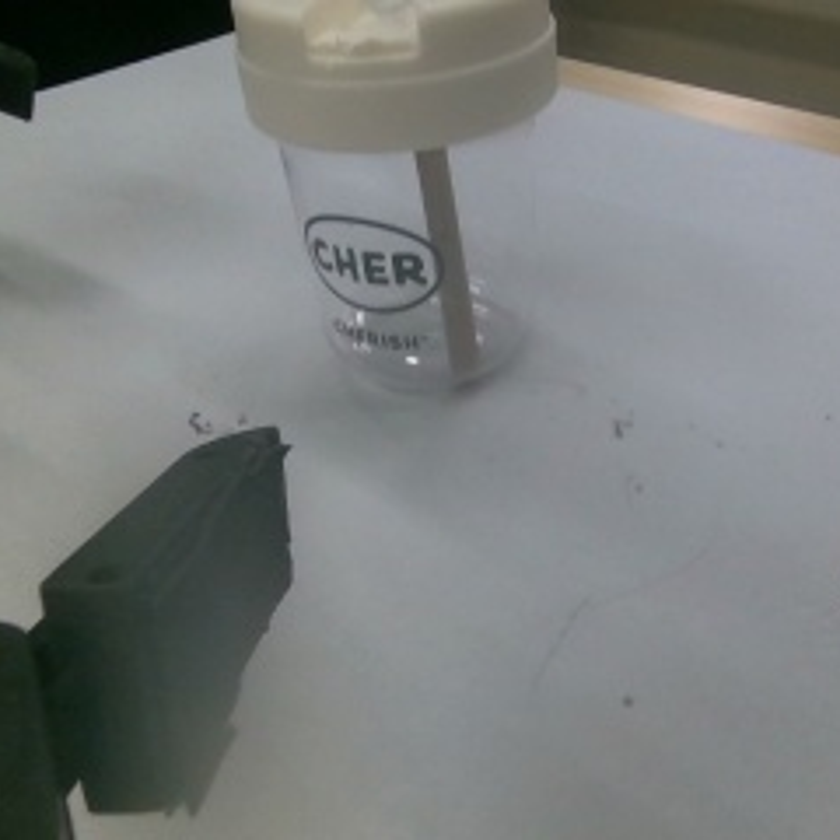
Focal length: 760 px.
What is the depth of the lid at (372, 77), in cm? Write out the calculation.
Actual size ~ 7.5 cm
Edge pixels: (243, 77), (554, 77)
Size in pixels = 554 - 243 = 311 px
Distance = focal length * actual size / size in pixels = 760 * 7.5 / 311 = 18.3 cm
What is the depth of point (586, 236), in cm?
31.5
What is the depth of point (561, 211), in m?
0.331
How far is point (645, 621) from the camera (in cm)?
18.0
